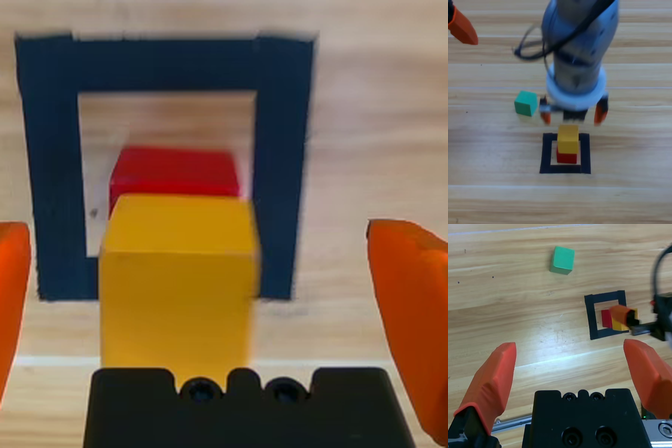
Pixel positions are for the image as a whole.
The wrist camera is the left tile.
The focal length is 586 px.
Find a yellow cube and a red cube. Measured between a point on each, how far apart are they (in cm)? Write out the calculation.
Yellow cube: pixel (177, 288), depth ≈ 14.2 cm
Red cube: pixel (175, 171), depth ≈ 20.1 cm
Difference in the image plane ≈ 3.2 cm
Depth difference = 20.1 − 14.2 = 5.9 cm
Distance = √(difference in the image plane² + depth difference²) = √(3.2² + 5.9²) = 6.7 cm
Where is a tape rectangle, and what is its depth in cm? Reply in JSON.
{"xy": [47, 169], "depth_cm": 21.5}
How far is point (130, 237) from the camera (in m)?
0.147
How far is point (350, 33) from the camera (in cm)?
19.6
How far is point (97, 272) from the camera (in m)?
0.231
